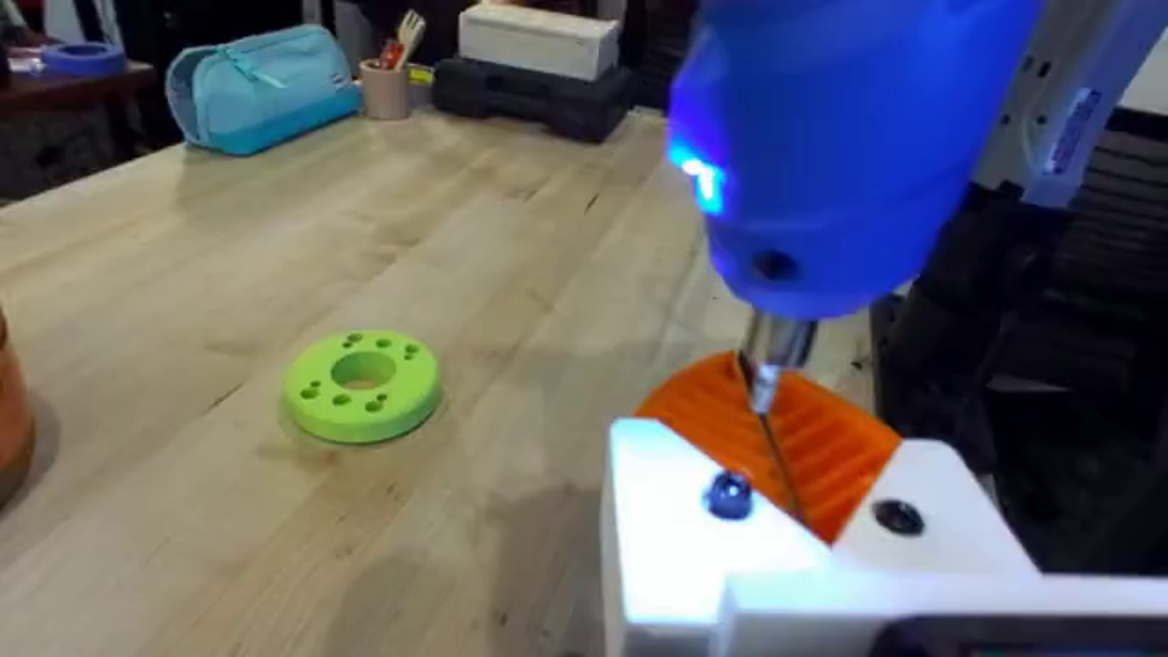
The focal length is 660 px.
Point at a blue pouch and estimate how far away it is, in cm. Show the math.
Location: (258, 90)
Opposite edges: (252, 38), (273, 143)
Apparent size = √((273 − 252)² + (143 − 38)²) = 107 px
Real size ≈ 11.1 cm
Depth = focal length × real size ÷ apparent size = 660 × 11.1 ÷ 107 = 68.5 cm
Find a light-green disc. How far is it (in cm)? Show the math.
Location: (362, 389)
Opposite edges: (283, 386), (438, 386)
Apparent size = 438 − 283 = 155 px
Real size ≈ 8.8 cm
Depth = focal length × real size ÷ apparent size = 660 × 8.8 ÷ 155 = 37.5 cm
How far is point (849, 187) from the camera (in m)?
0.090
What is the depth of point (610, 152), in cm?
82.1
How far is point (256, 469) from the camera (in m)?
0.356
